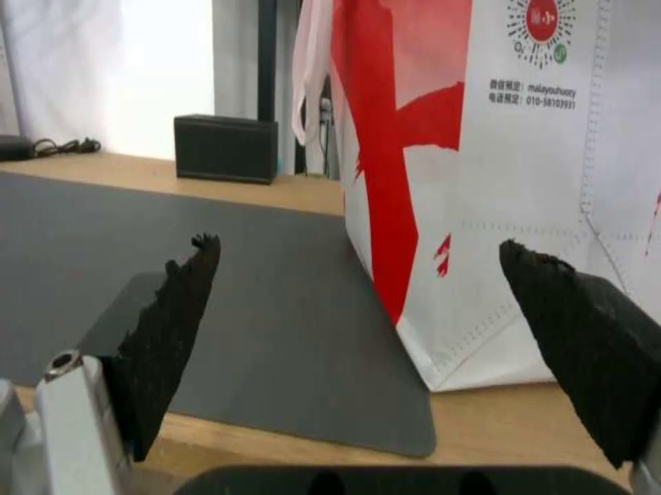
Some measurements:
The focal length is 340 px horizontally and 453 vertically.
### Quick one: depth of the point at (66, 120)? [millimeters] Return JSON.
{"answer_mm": 879}

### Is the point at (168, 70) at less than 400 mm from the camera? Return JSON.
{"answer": false}

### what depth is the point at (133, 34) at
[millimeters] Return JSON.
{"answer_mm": 807}

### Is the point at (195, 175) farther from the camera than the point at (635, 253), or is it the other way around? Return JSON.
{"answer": "point at (195, 175)"}

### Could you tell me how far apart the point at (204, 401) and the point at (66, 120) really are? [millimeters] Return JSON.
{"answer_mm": 932}

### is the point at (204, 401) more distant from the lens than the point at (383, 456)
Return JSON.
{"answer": true}

